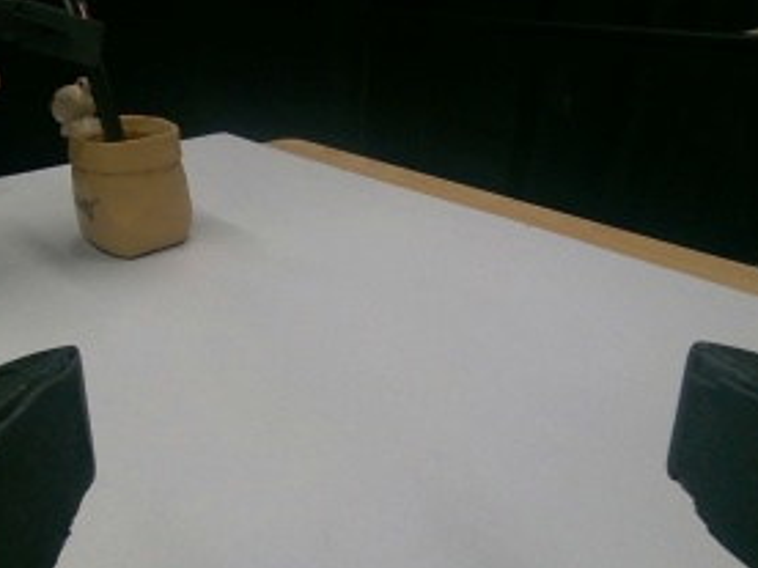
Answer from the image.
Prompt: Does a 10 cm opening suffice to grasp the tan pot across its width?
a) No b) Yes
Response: b) Yes

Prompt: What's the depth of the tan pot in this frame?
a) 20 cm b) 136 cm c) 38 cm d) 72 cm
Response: c) 38 cm

